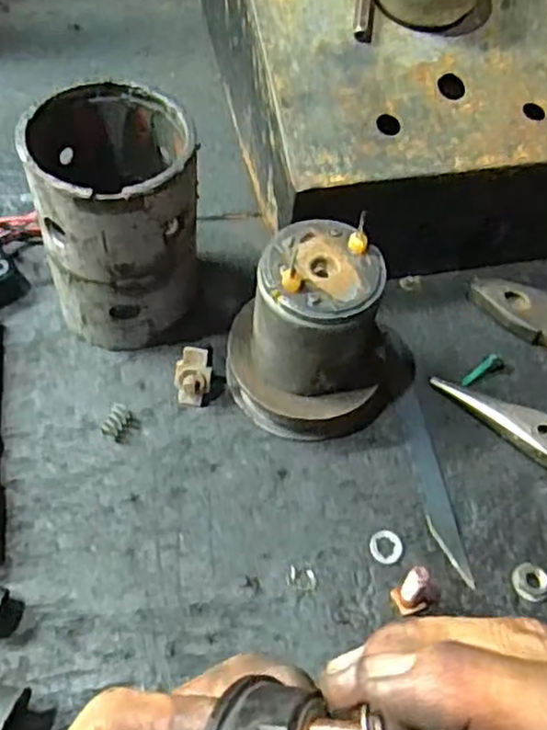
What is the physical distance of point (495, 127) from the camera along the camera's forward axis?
13.14 inches

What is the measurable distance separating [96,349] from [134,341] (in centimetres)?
1.9

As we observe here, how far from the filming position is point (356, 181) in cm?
31.6

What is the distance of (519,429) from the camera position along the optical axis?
328mm

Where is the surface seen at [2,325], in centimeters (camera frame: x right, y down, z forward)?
(-13.2, -2.0, 34.8)

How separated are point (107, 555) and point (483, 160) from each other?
24.1 cm

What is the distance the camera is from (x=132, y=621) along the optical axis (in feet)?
0.942

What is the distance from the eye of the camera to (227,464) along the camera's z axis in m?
0.321

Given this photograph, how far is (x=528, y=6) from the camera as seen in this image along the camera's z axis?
36.0 cm

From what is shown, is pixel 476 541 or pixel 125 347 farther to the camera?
pixel 125 347

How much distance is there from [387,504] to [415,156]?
158 millimetres

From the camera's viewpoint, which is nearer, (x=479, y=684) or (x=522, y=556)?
(x=479, y=684)

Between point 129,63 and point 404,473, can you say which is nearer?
point 404,473

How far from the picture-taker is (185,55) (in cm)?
48.6

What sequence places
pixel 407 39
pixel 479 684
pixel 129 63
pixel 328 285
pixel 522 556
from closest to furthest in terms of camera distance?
pixel 479 684 → pixel 328 285 → pixel 522 556 → pixel 407 39 → pixel 129 63

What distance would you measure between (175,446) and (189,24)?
34.3 centimetres

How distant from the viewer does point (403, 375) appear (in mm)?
350

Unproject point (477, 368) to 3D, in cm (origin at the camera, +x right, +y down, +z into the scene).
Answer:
(10.1, 0.1, 35.2)

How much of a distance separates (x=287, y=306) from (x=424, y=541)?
0.120 meters

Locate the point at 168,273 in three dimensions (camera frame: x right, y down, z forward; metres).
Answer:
(-0.046, -0.040, 0.309)

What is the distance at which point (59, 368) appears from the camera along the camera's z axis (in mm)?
340

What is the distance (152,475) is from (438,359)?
0.151 meters

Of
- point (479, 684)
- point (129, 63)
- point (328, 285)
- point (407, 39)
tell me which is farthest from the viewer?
point (129, 63)
